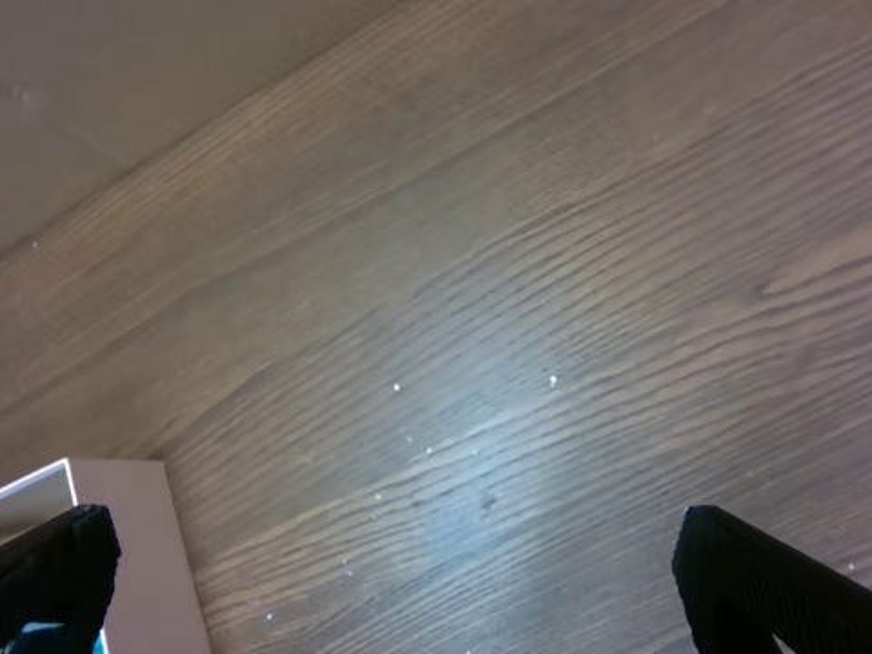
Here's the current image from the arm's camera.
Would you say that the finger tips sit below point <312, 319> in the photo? Yes.
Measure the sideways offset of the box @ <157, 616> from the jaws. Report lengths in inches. Left: 6.3 inches.
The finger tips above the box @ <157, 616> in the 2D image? Yes.
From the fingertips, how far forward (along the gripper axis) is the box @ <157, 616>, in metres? Roughly 0.209 metres.
